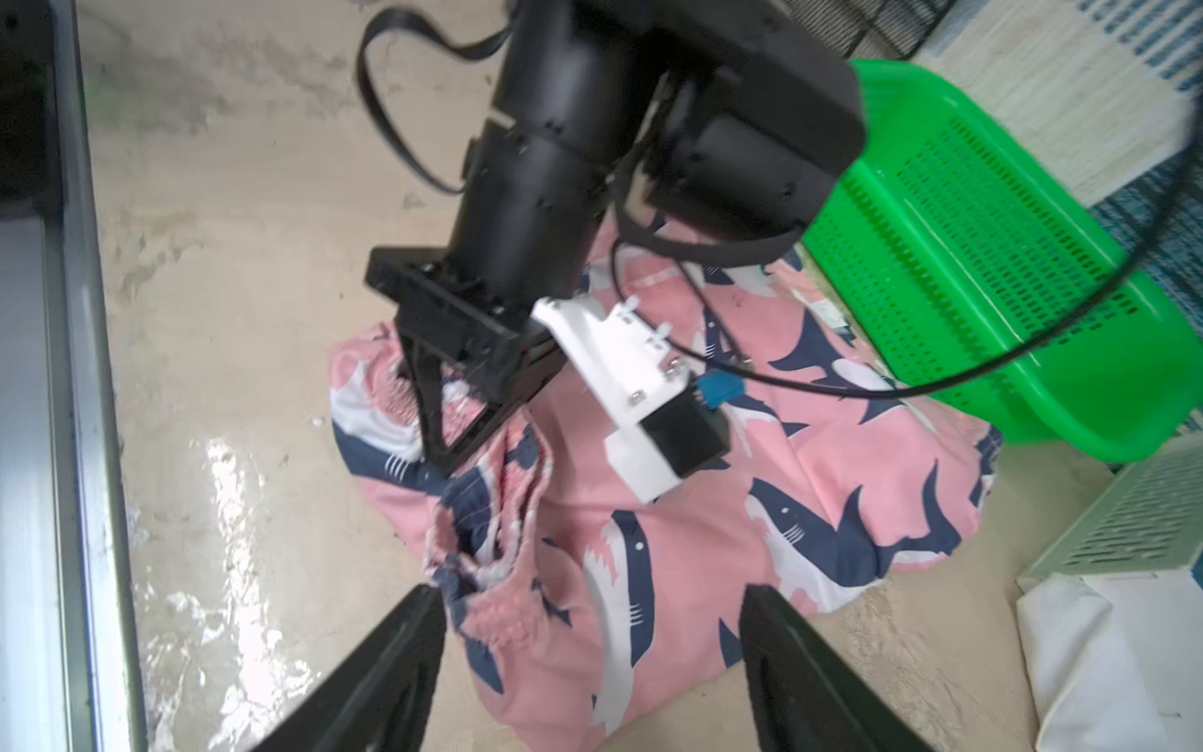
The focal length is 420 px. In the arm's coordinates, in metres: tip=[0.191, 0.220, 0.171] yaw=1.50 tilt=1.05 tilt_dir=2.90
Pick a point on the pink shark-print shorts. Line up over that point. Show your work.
Pink shark-print shorts: at (750, 521)
Where the gripper would land: (528, 632)
Error right in the image: about 0.134 m
Error up in the image: about 0.059 m
Image right, in the arm's axes = (cos(yaw), sin(yaw)) = (cos(1.50), sin(1.50)) = (0.071, 0.997)
Image up, in the arm's axes = (-sin(yaw), cos(yaw)) = (-0.997, 0.071)
Move = error right * image right + error up * image up = 0.134 * (0.071, 0.997) + 0.059 * (-0.997, 0.071) = (-0.049, 0.138) m
Goal = tip + move = (0.191, 0.220) + (-0.049, 0.138) = (0.142, 0.358) m
Length of the move = sqrt((-0.049)^2 + 0.138^2) = 0.146 m
Lined up before the move (within 0.02 m)? 0.146 >= 0.02, so no
